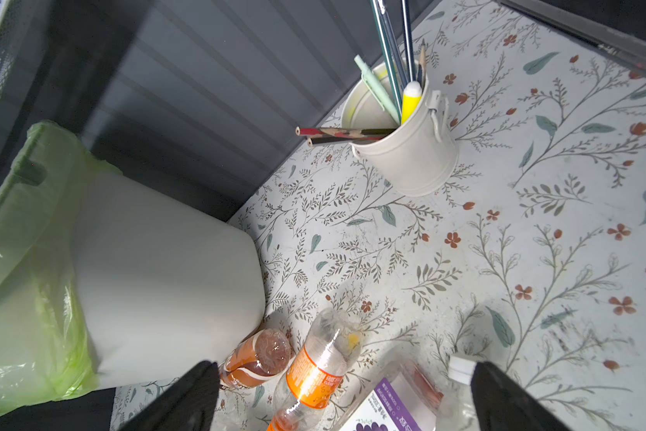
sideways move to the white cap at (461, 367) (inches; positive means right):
+3.9
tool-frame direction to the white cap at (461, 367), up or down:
down
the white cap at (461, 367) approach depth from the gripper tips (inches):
3.3
